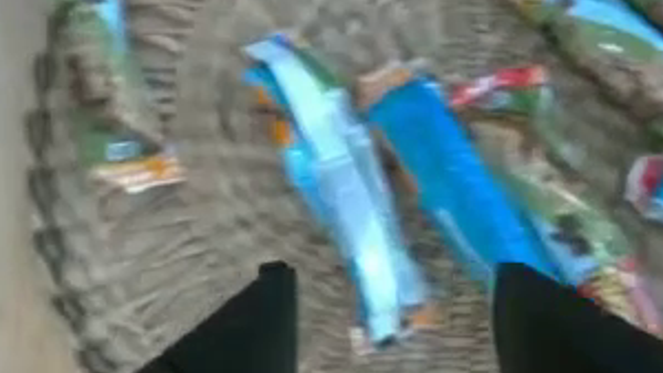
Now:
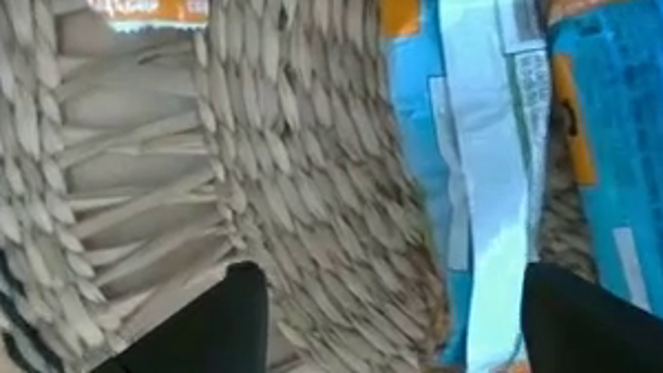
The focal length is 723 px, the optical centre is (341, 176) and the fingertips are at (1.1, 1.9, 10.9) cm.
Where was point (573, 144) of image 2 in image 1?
[398, 172]
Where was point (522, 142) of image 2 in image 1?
[366, 180]
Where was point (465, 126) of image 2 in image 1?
[334, 183]
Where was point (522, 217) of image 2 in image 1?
[378, 220]
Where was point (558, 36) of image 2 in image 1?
[370, 117]
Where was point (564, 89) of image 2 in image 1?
[383, 143]
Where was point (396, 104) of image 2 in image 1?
[298, 185]
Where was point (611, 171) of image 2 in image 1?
[421, 178]
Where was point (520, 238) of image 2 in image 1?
[379, 231]
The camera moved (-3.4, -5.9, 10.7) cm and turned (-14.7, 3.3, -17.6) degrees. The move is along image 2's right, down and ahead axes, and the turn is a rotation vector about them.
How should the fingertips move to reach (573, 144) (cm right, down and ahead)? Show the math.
Match in image 1: (398, 172)
Lens distortion: small
With the camera's turn undone = (398, 172) rotated by (14.7, -3.3, 17.6) degrees = (385, -3)
Parallax in x = 385 - 573 = -188 px
Pixels from centre = 385 - 341 = 44 px
Depth = (focal length * move right - pixels from centre * move ahead) / parallax = (723 * (-3.4) - 44 * 10.7) / (-188) = (-2458.2 - 470.8) / (-188) = -2929 / (-188) = 15.6 cm
Right of the camera = (x - centre x) * depth / focal length = (573 - 341) * 15.6 / 723 = 5.0 cm
Down from the camera = (y - centre y) * depth / focal length = (144 - 176) * 15.6 / 723 = -0.7 cm
From the fingertips = (right, down, depth) - fingertips = (5.0, -0.7, 15.6) - (1.1, 1.9, 10.9) = (3.9, -2.6, 4.7) cm
Would the fingertips close on that exact spot? no
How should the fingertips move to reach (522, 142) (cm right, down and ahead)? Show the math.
Match in image 1: (366, 180)
Lens distortion: small
With the camera's turn undone = (366, 180) rotated by (14.7, -3.3, 17.6) degrees = (351, -5)
Parallax in x = 351 - 522 = -171 px
Pixels from centre = 351 - 341 = 10 px
Depth = (focal length * move right - pixels from centre * move ahead) / parallax = (723 * (-3.4) - 10 * 10.7) / (-171) = (-2458.2 - 107) / (-171) = -2565.2 / (-171) = 15.0 cm
Right of the camera = (x - centre x) * depth / focal length = (522 - 341) * 15.0 / 723 = 3.8 cm
Down from the camera = (y - centre y) * depth / focal length = (142 - 176) * 15.0 / 723 = -0.7 cm
From the fingertips = (right, down, depth) - fingertips = (3.8, -0.7, 15.0) - (1.1, 1.9, 10.9) = (2.7, -2.6, 4.1) cm
Would the fingertips close on that exact spot? no
